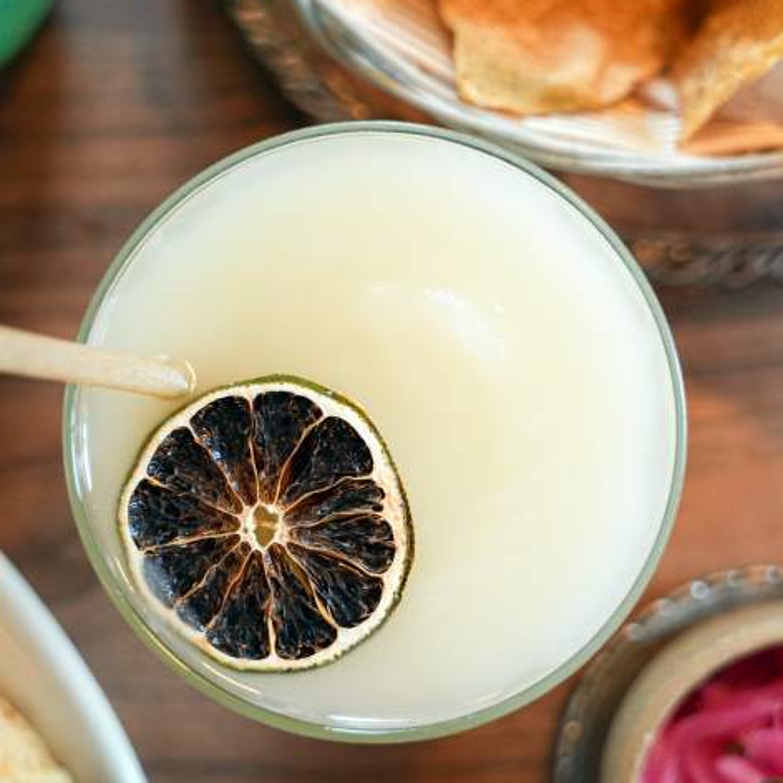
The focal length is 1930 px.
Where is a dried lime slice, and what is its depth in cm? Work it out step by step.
Location: (269, 526)
Edges: (186, 407), (352, 646)
Size in the image = √((352 - 186)² + (646 - 407)²) = 291 px
Actual size ≈ 4.1 cm
Depth = focal length × actual size / size in the image = 1930 × 4.1 / 291 = 27.2 cm
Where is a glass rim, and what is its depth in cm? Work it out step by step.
Location: (306, 724)
Edges: (316, 126), (425, 739)
Size in the image = √((425 - 316)² + (739 - 126)²) = 623 px
Actual size ≈ 9.2 cm
Depth = focal length × actual size / size in the image = 1930 × 9.2 / 623 = 28.5 cm
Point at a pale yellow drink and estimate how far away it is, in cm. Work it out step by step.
Location: (443, 390)
Edges: (244, 161), (588, 639)
Size in the image = √((588 - 244)² + (639 - 161)²) = 589 px
Actual size ≈ 8.7 cm
Depth = focal length × actual size / size in the image = 1930 × 8.7 / 589 = 28.5 cm
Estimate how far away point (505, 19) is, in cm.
30.4
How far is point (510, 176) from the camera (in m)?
0.289
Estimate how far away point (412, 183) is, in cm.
28.9
